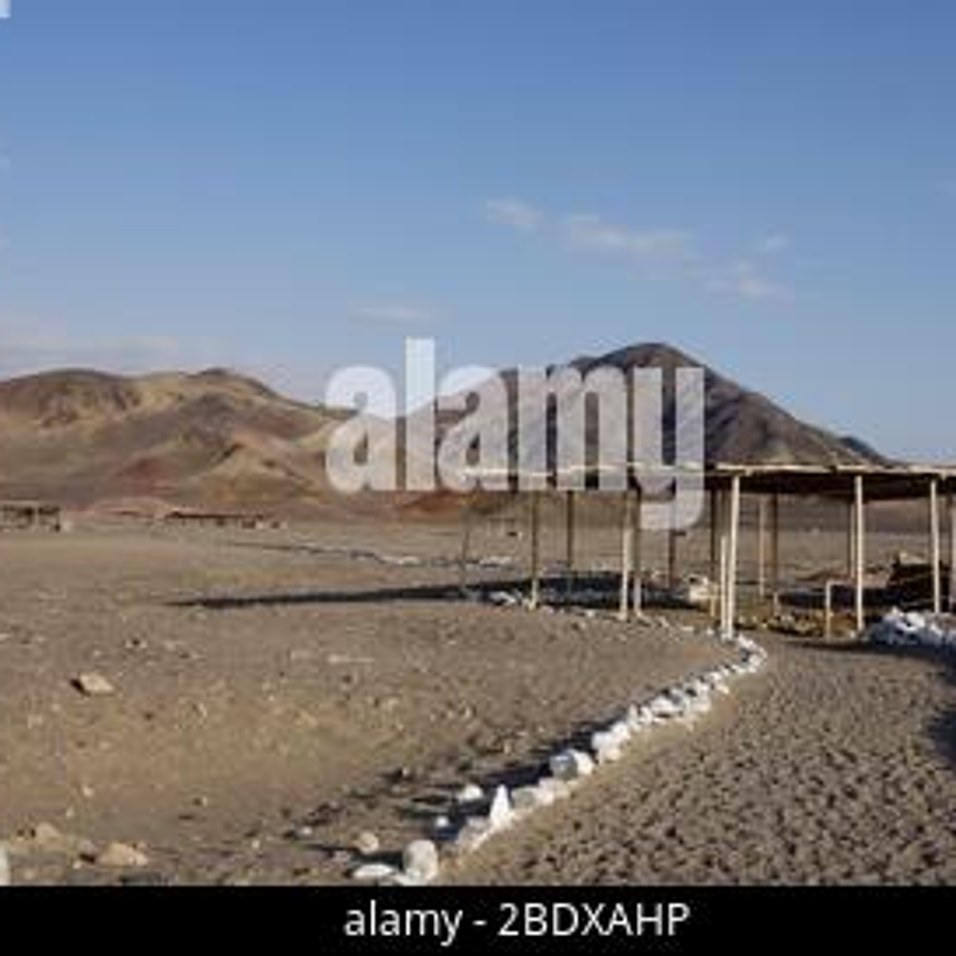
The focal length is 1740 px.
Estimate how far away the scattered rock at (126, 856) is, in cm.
957.8
